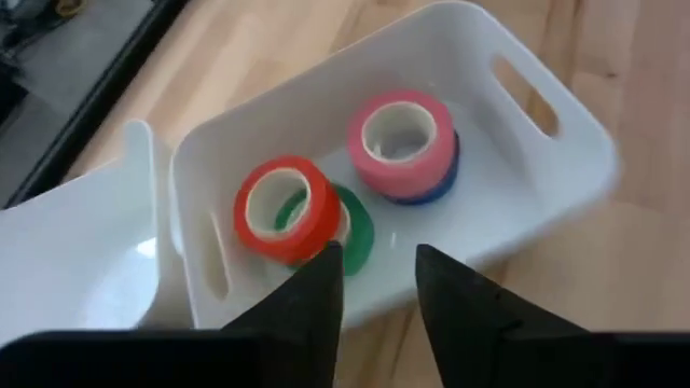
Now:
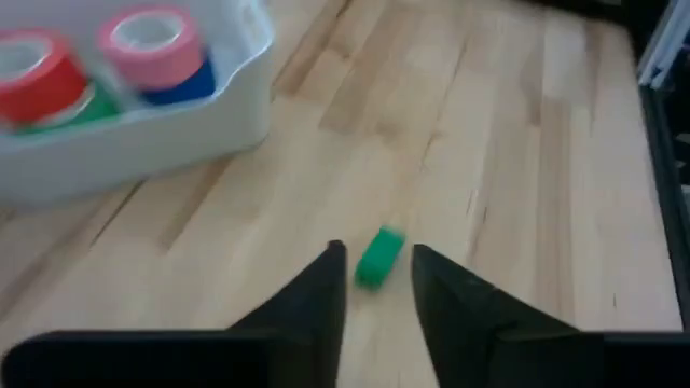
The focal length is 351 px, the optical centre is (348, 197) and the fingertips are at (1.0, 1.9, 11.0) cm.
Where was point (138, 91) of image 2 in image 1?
[389, 199]
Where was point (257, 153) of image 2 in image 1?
[534, 249]
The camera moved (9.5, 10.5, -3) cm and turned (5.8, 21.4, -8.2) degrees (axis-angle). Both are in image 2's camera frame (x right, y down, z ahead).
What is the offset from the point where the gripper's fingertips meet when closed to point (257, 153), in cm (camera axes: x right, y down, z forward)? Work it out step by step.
Match in image 1: (534, 249)
Lens distortion: small
Corrected for the turn = (534, 249) rotated by (-5.8, -21.4, 8.2) degrees = (380, 294)
Disparity in y = 294 − 153 = 141 px
Pixels from centre = 294 − 197 = 97 px
Depth = (focal length × move down − pixels from centre × move ahead) ÷ disparity = (351 × 10.5 − 97 × (-3)) ÷ 141 = (3685.5 − (-291)) ÷ 141 = 3976.5 ÷ 141 = 28.2 cm
Right of the camera = (x − centre x) × depth ÷ focal length = (257 − 348) × 28.2 ÷ 351 = -7.3 cm
Down from the camera = (y − centre y) × depth ÷ focal length = (153 − 197) × 28.2 ÷ 351 = -3.5 cm
Offset = (right, down, depth) − fingertips = (-7.3, -3.5, 28.2) − (1.0, 1.9, 11.0) = (-8.3, -5.4, 17.2) cm
If I closed now, would that point be between the fingertips? no
